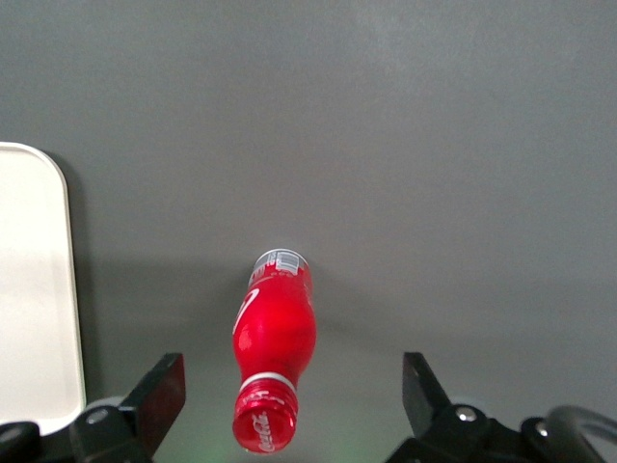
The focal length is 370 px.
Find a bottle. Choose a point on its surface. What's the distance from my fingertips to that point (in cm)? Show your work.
Where the fingertips would meet: pixel (289, 359), depth ≈ 15.5 cm
Bottle: pixel (274, 355), depth ≈ 18.6 cm
Ahead = object depth − fingertip depth = 18.6 − 15.5 = 3.1 cm
Right of the fingertips ≈ -1.0 cm
Down from the fingertips ≈ 0.8 cm
Distance = √(ahead² + right² + down²) = √(3.1² + (-1.0)² + 0.8²) = 3.4 cm
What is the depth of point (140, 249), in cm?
31.7
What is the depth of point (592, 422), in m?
0.322
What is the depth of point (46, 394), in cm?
33.8
